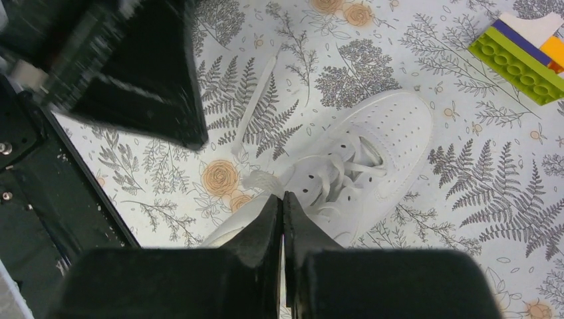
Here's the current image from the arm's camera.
Could you work out the distance between the surface at (551, 175) and the surface at (334, 211)?

About 0.248 m.

what's the real distance the surface at (260, 278) to the surface at (361, 18)

About 0.343 m.

Find the difference in distance from the camera, the surface at (25, 149) versus the surface at (154, 77).

About 0.186 m.

Along the viewing direction, how far away is the surface at (422, 81)?

About 0.309 m.

